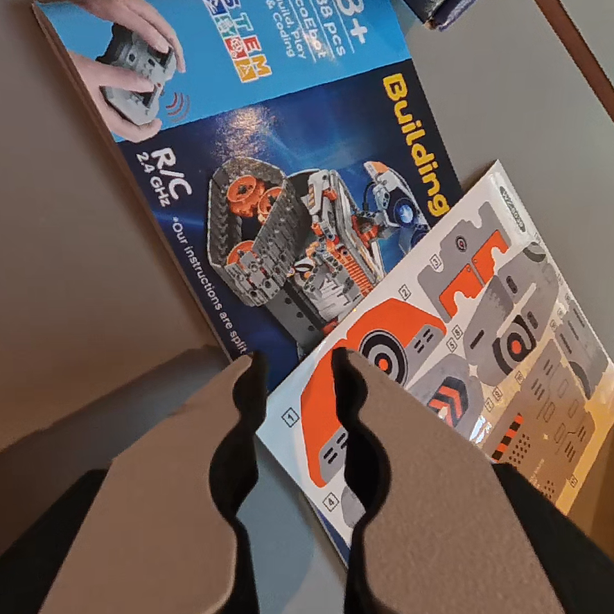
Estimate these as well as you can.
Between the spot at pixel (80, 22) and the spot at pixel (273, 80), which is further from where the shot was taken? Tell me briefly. The spot at pixel (273, 80), by depth.
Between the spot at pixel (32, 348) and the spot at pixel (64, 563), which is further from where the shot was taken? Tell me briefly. The spot at pixel (32, 348), by depth.
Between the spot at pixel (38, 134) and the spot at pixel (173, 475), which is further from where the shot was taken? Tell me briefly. The spot at pixel (38, 134), by depth.
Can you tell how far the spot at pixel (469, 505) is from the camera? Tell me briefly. Around 8.2 cm.
